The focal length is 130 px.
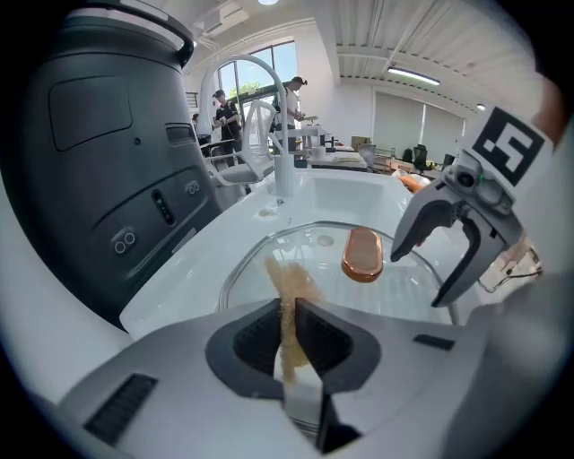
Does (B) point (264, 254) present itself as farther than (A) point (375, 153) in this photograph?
No

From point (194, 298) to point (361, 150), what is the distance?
480.4 centimetres

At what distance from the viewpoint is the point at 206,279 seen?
16.5cm

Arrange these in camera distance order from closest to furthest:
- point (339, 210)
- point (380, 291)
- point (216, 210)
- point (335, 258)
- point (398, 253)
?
point (398, 253)
point (380, 291)
point (335, 258)
point (216, 210)
point (339, 210)

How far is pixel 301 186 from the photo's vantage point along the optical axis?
459 millimetres

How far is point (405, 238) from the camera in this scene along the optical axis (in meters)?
0.13

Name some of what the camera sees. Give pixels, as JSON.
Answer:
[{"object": "tan sponge", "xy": [292, 283]}]

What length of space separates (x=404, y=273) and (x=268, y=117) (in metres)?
1.22

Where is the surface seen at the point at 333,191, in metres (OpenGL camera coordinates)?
(0.184, 0.156, -0.533)

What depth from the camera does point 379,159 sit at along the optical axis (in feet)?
12.03

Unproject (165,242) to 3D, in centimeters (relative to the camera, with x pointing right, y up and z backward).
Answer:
(-28.4, -3.2, -24.4)

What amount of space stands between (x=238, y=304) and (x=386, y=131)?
5669 millimetres

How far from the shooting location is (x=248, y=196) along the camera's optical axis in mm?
340

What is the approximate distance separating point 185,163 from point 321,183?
48.5 cm

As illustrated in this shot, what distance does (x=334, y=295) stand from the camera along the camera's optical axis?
0.18m

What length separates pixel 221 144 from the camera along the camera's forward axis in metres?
2.21

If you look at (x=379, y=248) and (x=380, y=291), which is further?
(x=380, y=291)

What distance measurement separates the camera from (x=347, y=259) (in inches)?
4.21
